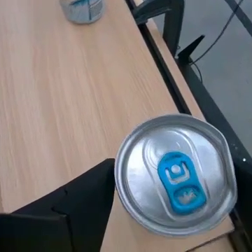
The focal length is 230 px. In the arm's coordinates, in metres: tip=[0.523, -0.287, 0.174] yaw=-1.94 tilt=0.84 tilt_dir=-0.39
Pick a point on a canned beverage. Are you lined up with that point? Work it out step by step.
Canned beverage: pixel (174, 183)
Where the gripper would land, going straight down: (175, 166)
Error right in the image: about -0.002 m
Error up in the image: about -0.011 m
Image right, in the arm's axes = (cos(yaw), sin(yaw)) = (cos(-1.94), sin(-1.94)) = (-0.361, -0.933)
Image up, in the arm's axes = (-sin(yaw), cos(yaw)) = (0.933, -0.361)
Move = error right * image right + error up * image up = -0.002 * (-0.361, -0.933) + (-0.011) * (0.933, -0.361) = (-0.010, 0.006) m
New position = tip + move = (0.523, -0.287) + (-0.010, 0.006) = (0.513, -0.281) m
Length of the move = sqrt((-0.010)^2 + 0.006^2) = 0.012 m
Lined up (within 0.02 m)? 0.012 < 0.02, so yes
